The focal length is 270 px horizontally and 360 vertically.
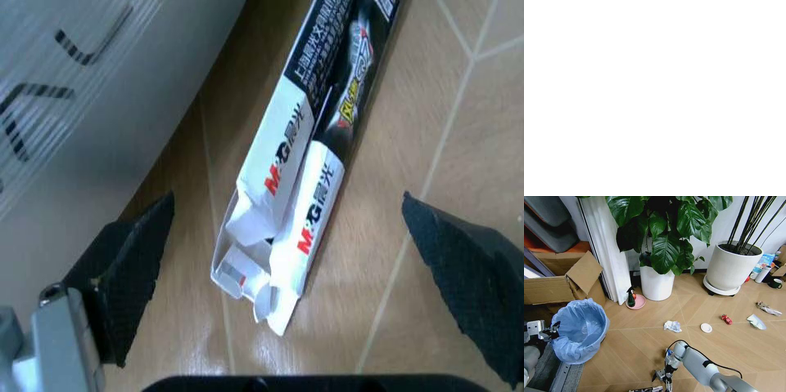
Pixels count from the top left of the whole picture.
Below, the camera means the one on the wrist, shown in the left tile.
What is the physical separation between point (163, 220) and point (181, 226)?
0.048 metres

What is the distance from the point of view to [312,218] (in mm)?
113

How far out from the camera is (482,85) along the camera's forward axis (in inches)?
5.03

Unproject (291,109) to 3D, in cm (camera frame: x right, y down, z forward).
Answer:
(1.3, -2.7, 10.6)

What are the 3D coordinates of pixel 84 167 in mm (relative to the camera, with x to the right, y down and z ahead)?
(-62, -8, 94)

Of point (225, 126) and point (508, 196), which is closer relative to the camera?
point (508, 196)

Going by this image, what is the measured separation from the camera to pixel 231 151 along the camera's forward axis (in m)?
0.157

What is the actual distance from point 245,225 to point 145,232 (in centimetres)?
3.6

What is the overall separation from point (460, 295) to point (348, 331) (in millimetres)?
45

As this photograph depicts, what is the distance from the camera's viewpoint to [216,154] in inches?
6.29

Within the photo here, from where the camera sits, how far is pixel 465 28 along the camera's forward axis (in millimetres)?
138

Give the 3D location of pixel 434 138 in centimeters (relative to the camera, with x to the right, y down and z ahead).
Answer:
(8.6, -2.2, 12.8)

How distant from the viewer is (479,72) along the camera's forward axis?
0.130 m

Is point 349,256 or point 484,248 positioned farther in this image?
point 349,256

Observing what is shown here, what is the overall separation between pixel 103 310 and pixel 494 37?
0.628ft

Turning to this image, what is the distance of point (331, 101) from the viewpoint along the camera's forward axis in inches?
4.67

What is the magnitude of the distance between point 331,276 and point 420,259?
0.125ft

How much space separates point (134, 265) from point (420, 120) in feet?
0.452

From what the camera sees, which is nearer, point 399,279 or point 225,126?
point 399,279

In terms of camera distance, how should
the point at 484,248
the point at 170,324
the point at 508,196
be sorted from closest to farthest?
the point at 484,248 < the point at 508,196 < the point at 170,324

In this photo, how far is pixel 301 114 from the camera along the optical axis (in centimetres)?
10.8

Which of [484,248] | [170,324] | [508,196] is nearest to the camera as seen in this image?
[484,248]

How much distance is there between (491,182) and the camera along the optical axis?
11.5 cm
